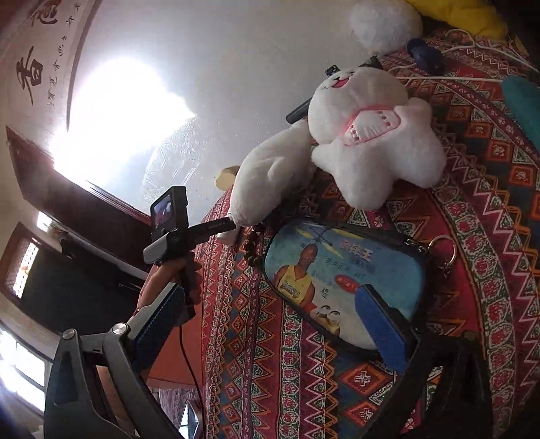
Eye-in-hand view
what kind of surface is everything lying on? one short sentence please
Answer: it's a red cloth with a colorful geometric pattern.
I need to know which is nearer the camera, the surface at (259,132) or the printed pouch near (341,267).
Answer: the printed pouch near (341,267)
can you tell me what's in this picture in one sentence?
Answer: a gripper's view of white plush toys and a zippered pouch with a basketball player printed on it, lying on a red patterned cloth, with a hand holding another gripper-like device at the left.
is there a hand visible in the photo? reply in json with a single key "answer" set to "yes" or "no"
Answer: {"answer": "yes"}
